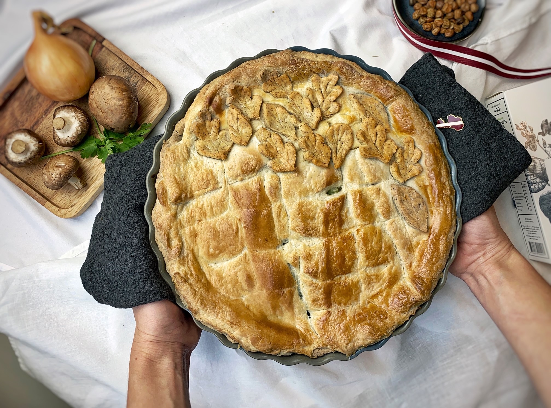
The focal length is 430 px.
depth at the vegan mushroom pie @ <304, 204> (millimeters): 366
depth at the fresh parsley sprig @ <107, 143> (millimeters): 466
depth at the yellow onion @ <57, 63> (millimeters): 435
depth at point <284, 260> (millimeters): 370
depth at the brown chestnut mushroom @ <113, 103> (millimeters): 442
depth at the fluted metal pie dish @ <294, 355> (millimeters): 374
